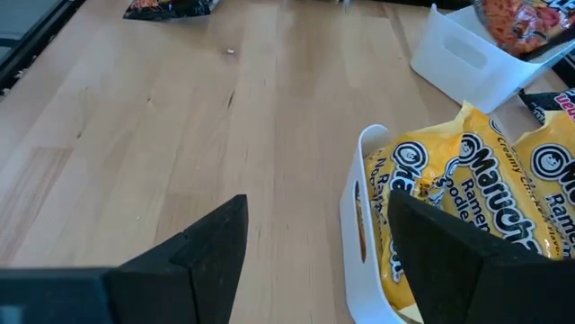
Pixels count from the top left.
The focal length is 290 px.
Question: If a second camera were placed far out along the first camera's view direction, facing back at it, which object would it see as closer, the yellow Maruchan noodle packet seen at (490, 199) or the black Maruchan noodle packet seen at (544, 102)?
Answer: The black Maruchan noodle packet.

Question: With one ping from a sonar on the camera, would it pick up the echo off the dark Maruchan packet seen at (530, 26) after the one off the yellow Maruchan noodle packet seen at (490, 199)?
Answer: Yes.

Question: If the image were mistakenly rotated a full 360 degrees, which side of centre would the dark Maruchan packet seen at (530, 26) land on, left or right?
Answer: Right.

Question: Which half of the frame is the worse place to drop a tool that must not touch the yellow Maruchan noodle packet seen at (490, 199), right or left?
Answer: Right.

